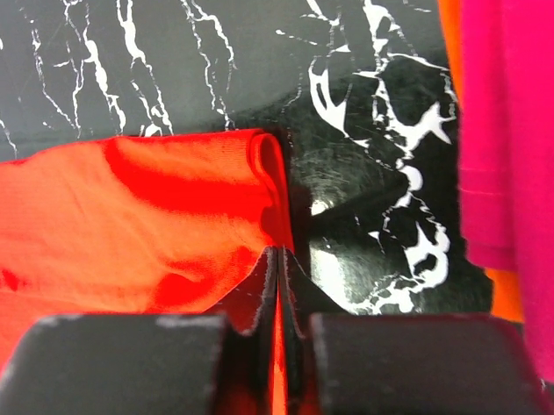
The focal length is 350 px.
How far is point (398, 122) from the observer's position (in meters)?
0.129

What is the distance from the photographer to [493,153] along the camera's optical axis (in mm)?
85

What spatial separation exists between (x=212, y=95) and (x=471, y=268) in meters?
0.136

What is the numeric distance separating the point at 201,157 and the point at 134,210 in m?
0.066

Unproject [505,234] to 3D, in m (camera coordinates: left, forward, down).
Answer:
(-0.060, 0.089, 0.007)

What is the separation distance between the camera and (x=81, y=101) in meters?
0.214

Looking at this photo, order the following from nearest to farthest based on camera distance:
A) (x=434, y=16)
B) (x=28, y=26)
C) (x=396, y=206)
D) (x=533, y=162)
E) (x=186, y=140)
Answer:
(x=533, y=162) → (x=434, y=16) → (x=396, y=206) → (x=186, y=140) → (x=28, y=26)

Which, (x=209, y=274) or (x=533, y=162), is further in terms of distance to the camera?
(x=209, y=274)

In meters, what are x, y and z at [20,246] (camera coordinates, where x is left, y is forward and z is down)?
(0.219, 0.292, 0.034)

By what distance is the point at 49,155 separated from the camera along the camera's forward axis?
0.232 m

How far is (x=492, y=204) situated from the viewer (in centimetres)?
8.8

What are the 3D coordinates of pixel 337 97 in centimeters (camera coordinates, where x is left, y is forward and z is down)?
(-2.4, 13.7, -4.4)

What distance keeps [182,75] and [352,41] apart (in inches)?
3.42

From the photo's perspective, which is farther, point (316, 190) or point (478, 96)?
point (316, 190)

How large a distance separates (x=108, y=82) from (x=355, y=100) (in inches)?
5.76

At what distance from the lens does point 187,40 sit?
0.165 metres

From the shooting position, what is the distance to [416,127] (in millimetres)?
126

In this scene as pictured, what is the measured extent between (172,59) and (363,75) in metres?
0.098

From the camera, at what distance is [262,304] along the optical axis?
86 millimetres

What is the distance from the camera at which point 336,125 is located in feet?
0.461

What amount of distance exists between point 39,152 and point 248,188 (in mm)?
173

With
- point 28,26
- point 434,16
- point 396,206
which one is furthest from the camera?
point 28,26

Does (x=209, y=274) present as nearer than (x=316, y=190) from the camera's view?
No
